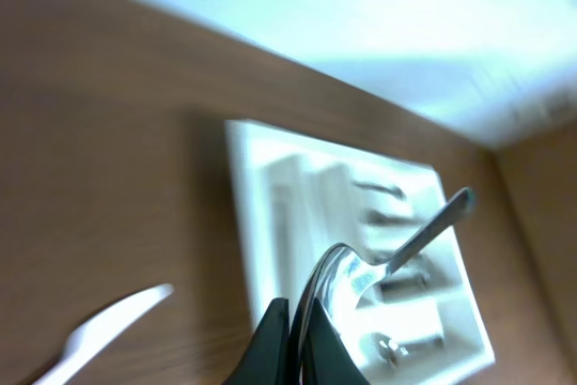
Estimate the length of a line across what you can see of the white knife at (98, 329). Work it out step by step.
Physical span ≈ 2.4 cm
Endpoints: (89, 319), (109, 342)
Span in the image = √((109 − 89)² + (342 − 319)²) = 30 px
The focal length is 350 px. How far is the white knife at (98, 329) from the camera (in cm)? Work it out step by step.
Depth = focal length × physical span ÷ span in the image = 350 × 2.4 ÷ 30 = 28.0 cm
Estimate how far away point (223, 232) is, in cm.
37.0
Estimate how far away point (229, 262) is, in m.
0.362
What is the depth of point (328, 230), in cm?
46.6
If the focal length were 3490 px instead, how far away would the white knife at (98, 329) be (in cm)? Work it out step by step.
Depth = focal length × physical span ÷ span in the image = 3490 × 2.4 ÷ 30 = 279.2 cm
